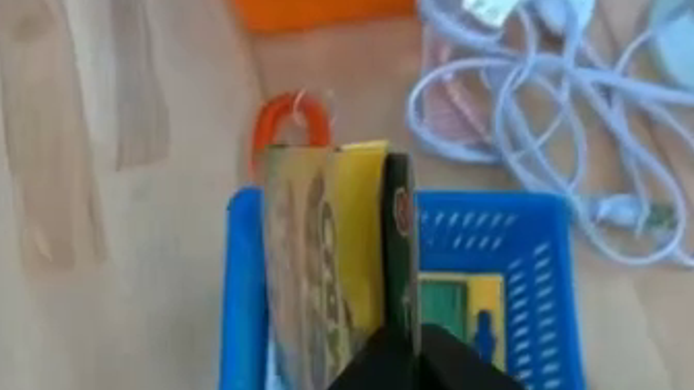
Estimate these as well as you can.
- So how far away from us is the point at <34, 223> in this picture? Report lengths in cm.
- Around 35.2 cm.
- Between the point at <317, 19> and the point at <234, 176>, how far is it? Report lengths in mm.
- About 104 mm apart.
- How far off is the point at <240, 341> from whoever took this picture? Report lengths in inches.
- The point at <240, 341> sits about 11.1 in away.
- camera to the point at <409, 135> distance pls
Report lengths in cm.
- It's 38.1 cm away.
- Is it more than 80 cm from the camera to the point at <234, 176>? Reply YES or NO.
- NO
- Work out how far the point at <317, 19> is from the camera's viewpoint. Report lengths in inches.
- It's 15.6 in away.
